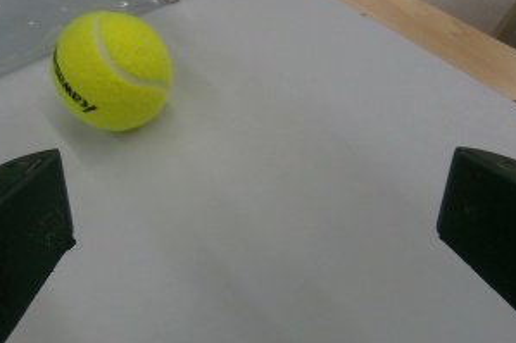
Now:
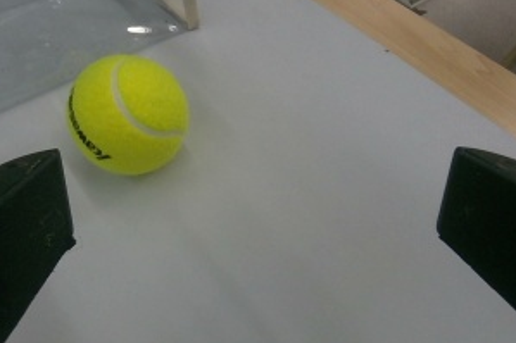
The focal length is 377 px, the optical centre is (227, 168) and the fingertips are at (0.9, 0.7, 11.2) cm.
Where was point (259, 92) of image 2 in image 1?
[242, 56]
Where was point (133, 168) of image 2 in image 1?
[119, 121]
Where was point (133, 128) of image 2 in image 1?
[118, 76]
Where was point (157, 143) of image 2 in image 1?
[142, 92]
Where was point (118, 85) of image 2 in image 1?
[101, 34]
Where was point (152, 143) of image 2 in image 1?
[137, 92]
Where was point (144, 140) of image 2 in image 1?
[128, 88]
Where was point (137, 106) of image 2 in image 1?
[120, 54]
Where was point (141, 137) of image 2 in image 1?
[126, 86]
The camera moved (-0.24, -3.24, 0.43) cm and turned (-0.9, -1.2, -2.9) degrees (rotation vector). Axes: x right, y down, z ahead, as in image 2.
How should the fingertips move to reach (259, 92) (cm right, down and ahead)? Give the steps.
Match in image 1: (242, 56)
Lens distortion: small
With the camera's turn undone = (242, 56) rotated by (0.9, 1.2, 2.9) degrees = (256, 50)
Shift in y = 50 - 92 = -42 px
Pixels from centre = 50 - 168 = -118 px
Depth = (focal length × move down - pixels from centre × move ahead) / shift = (377 × (-3.24) - (-118) × 0.43) / (-42) = (-1221.48 - (-50.74)) / (-42) = -1170.74 / (-42) = 27.9 cm
Right of the camera = (x - centre x) × depth / focal length = (259 - 227) × 27.9 / 377 = 2.4 cm
Down from the camera = (y - centre y) × depth / focal length = (92 - 168) × 27.9 / 377 = -5.6 cm
Offset = (right, down, depth) - fingertips = (2.4, -5.6, 27.9) - (0.9, 0.7, 11.2) = (1.5, -6.3, 16.7) cm
Between the fingers? no
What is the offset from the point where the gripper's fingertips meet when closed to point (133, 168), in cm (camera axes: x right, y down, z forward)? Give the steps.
Match in image 1: (119, 121)
Lens distortion: small
With the camera's turn undone = (119, 121) rotated by (0.9, 1.2, 2.9) degrees = (130, 110)
Shift in y = 110 - 168 = -58 px
Pixels from centre = 110 - 168 = -58 px
Depth = (focal length × move down - pixels from centre × move ahead) / shift = (377 × (-3.24) - (-58) × 0.43) / (-58) = (-1221.48 - (-24.94)) / (-58) = -1196.54 / (-58) = 20.6 cm
Right of the camera = (x - centre x) × depth / focal length = (133 - 227) × 20.6 / 377 = -5.1 cm
Down from the camera = (y - centre y) × depth / focal length = (168 - 168) × 20.6 / 377 = 0.0 cm
Offset = (right, down, depth) - fingertips = (-5.1, 0.0, 20.6) - (0.9, 0.7, 11.2) = (-6.0, -0.7, 9.4) cm
Between the fingers? no
